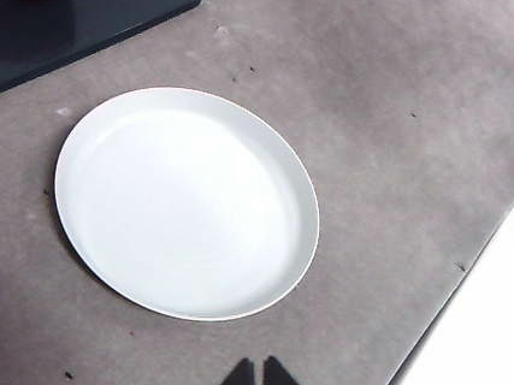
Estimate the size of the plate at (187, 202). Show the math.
Physical size ≈ 18.7 cm
Edges: (65, 143), (308, 264)
Size in pixels = √((308 − 65)² + (264 − 143)²) = 271 px
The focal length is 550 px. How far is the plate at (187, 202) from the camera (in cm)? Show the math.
Depth = focal length × physical size ÷ size in pixels = 550 × 18.7 ÷ 271 = 38.0 cm
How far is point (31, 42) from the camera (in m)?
0.408
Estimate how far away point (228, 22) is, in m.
0.502
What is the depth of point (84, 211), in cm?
36.0
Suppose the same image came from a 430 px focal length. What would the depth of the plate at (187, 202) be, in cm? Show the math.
Depth = focal length × physical size ÷ size in pixels = 430 × 18.7 ÷ 271 = 29.7 cm
